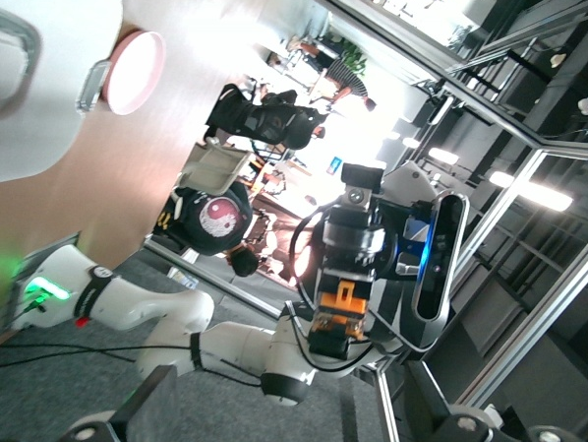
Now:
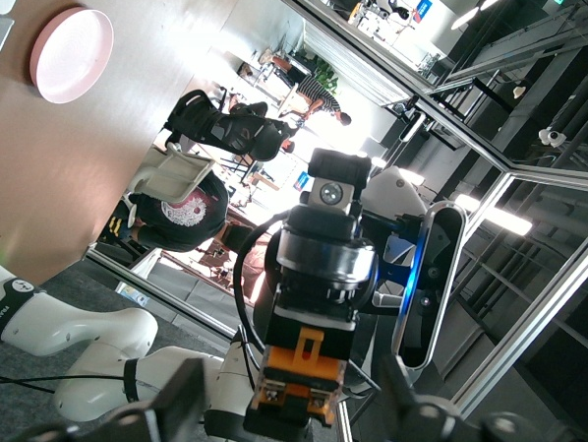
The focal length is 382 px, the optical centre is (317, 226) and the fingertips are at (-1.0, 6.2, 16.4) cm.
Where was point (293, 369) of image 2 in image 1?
[336, 306]
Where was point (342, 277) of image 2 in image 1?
[364, 249]
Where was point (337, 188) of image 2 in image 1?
[360, 192]
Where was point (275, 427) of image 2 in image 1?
[327, 342]
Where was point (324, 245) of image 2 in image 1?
[352, 230]
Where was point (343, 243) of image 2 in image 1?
[364, 228]
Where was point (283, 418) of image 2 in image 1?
[331, 336]
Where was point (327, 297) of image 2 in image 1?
[355, 262]
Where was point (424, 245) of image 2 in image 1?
[434, 224]
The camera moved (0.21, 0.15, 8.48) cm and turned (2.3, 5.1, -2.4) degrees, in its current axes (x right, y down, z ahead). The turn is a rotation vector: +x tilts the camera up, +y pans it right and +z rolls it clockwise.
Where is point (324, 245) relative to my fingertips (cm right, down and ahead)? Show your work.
Match in image 1: (352, 230)
Lens distortion: small
Without the rotation = (352, 230) rotated by (-2.3, -5.1, 2.4) degrees = (317, 246)
Disparity in x = 317 − 324 = -7 px, too small to triangulate
Depth ≈ 17.8 cm
Right of the camera = (x − centre x) × depth / focal length = (324 − 317) × 17.8 / 382 = 0.3 cm
Down from the camera = (y − centre y) × depth / focal length = (245 − 226) × 17.8 / 382 = 0.9 cm
From the fingertips = (right, down, depth) − fingertips = (0.3, 0.9, 17.8) − (-1.0, 6.2, 16.4) = (1.3, -5.3, 1.4) cm
Between the fingers? no
